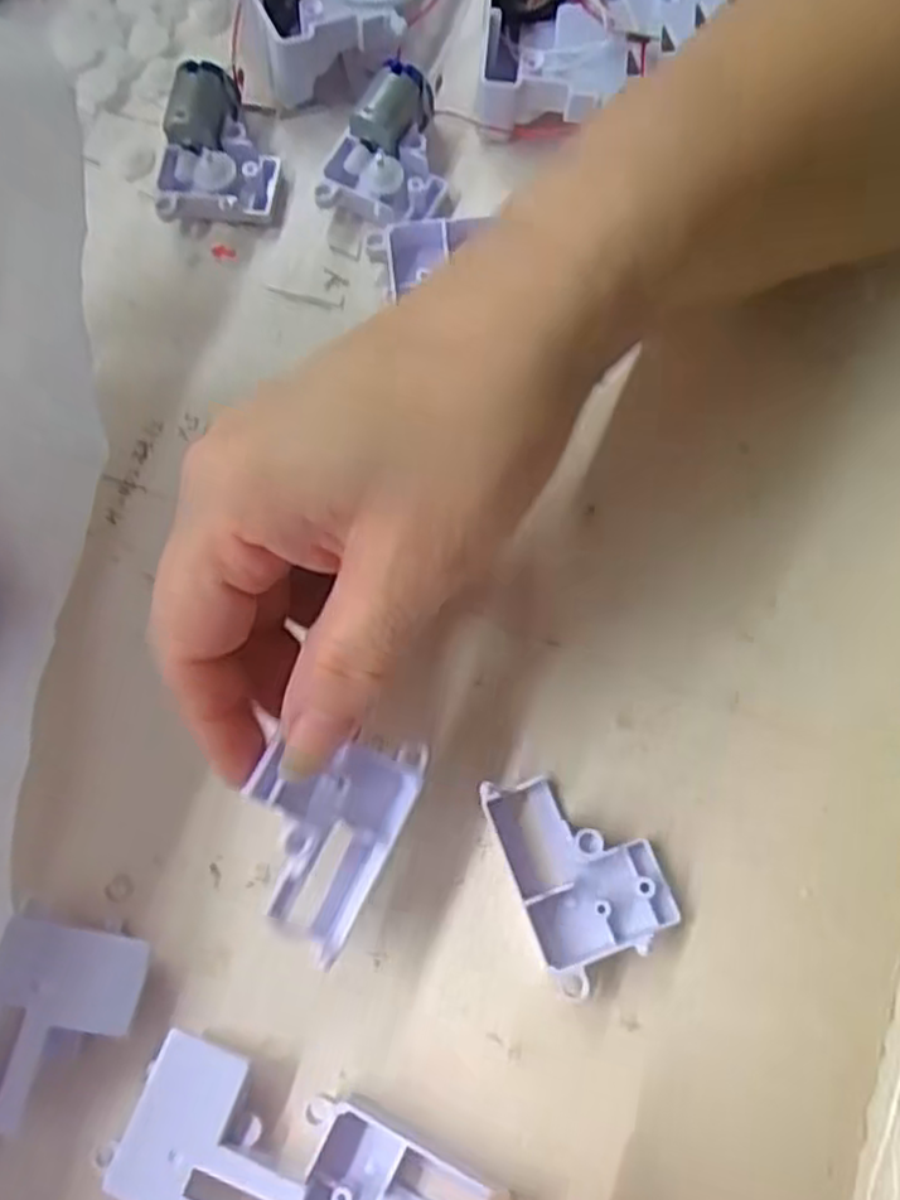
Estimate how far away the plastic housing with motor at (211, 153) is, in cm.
27.9
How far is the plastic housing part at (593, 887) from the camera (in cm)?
22.3
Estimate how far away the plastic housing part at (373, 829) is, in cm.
20.8
